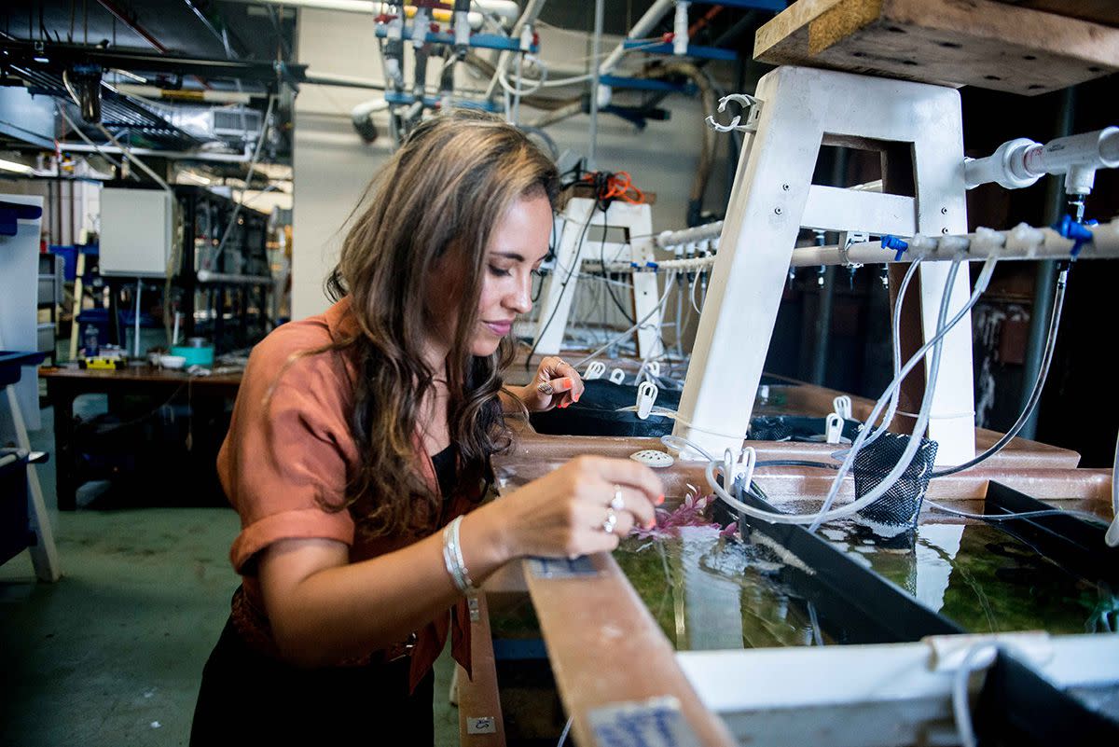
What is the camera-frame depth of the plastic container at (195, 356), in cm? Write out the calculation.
Edges: (171, 353), (214, 353)
True size parallel to the image plane ≈ 22.8 cm
Apparent size = 214 - 171 = 43 px
Focal length ≈ 710 px
Distance = focal length · true size / apparent size = 710 · 22.8 / 43 = 376.5 cm
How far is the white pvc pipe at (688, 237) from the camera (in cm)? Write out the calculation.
Edges: (654, 241), (722, 228)
True size parallel to the image plane ≈ 19.0 cm
Apparent size = √((722 - 654)² + (241 - 228)²) = 69 px
Distance = focal length · true size / apparent size = 710 · 19.0 / 69 = 195.5 cm
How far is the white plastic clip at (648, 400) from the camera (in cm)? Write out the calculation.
Edges: (649, 380), (643, 419)
True size parallel to the image plane ≈ 7.6 cm
Apparent size = √((649 - 643)² + (419 - 380)²) = 39 px
Distance = focal length · true size / apparent size = 710 · 7.6 / 39 = 138.4 cm
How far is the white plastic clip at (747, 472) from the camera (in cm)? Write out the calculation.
Edges: (748, 446), (744, 491)
True size parallel to the image plane ≈ 6.0 cm
Apparent size = √((748 - 744)² + (491 - 446)²) = 45 px
Distance = focal length · true size / apparent size = 710 · 6.0 / 45 = 94.7 cm
